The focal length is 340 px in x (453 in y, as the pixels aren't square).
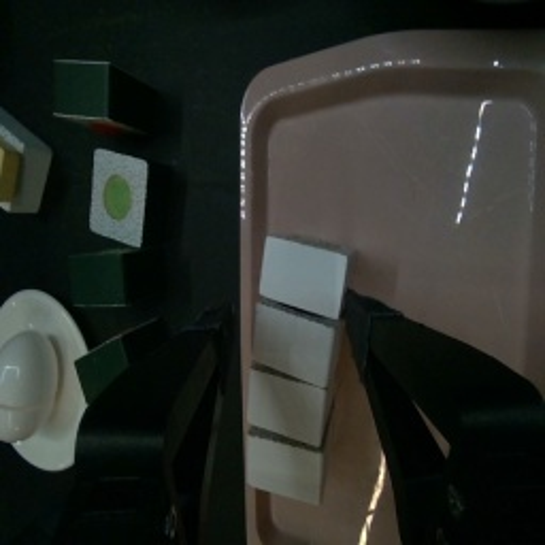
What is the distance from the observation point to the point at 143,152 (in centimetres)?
22.6

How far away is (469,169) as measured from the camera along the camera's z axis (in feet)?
0.53

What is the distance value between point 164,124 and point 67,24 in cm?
10.1

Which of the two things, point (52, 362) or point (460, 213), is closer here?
point (460, 213)

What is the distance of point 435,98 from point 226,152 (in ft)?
0.39

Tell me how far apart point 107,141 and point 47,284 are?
4.12 inches

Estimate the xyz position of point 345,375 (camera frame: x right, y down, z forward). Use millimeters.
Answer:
(42, 43, 188)

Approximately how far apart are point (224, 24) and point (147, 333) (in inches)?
6.16

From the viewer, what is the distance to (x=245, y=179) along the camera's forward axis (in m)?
0.19

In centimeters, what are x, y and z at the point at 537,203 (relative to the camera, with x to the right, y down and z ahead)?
(12.4, -2.5, 15.4)

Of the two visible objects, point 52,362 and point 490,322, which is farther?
point 52,362

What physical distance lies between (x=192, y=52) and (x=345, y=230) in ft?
0.42

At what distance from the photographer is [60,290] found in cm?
26.3

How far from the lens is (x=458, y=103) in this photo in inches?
6.36

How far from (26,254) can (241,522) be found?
0.768 feet

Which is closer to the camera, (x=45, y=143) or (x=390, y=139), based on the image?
(x=390, y=139)

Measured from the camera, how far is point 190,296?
0.734 feet

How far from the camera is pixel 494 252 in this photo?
16.0cm

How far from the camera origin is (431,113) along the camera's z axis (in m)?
0.17

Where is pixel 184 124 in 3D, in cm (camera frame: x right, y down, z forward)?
(-5.7, -7.2, 21.5)

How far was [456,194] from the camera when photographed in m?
0.16
